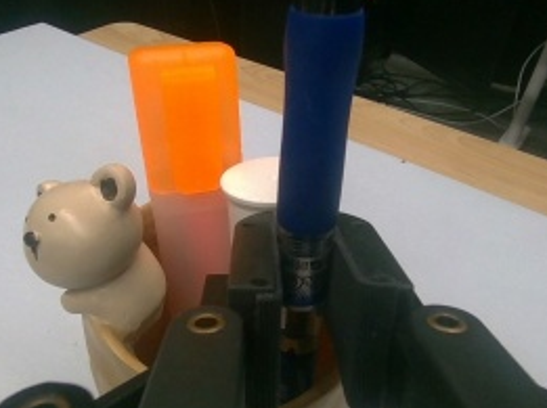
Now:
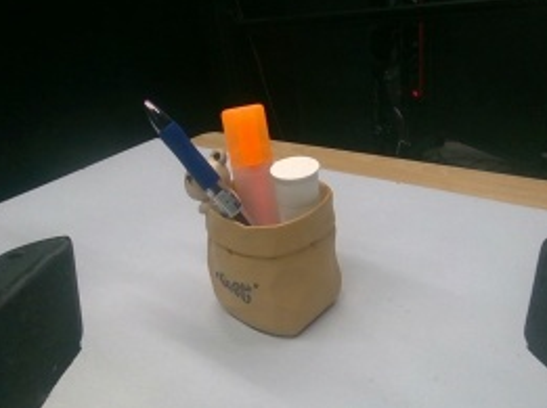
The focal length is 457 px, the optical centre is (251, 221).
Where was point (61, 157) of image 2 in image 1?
out of view
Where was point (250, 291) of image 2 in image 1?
out of view
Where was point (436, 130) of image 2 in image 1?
[386, 40]
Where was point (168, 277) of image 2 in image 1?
[28, 326]
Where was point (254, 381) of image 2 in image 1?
out of view
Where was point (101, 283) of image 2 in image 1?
out of view
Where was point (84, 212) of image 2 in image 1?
out of view
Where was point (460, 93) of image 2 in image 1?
[419, 1]
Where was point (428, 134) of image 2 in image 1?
[377, 44]
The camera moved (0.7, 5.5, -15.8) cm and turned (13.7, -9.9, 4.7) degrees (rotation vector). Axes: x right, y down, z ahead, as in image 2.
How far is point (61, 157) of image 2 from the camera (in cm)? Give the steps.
In image 1: out of view, so can't triangulate
Depth by eye ≈ 103.9 cm
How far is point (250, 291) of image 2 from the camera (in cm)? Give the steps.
In image 1: out of view, so can't triangulate
Depth by eye ≈ 25.9 cm
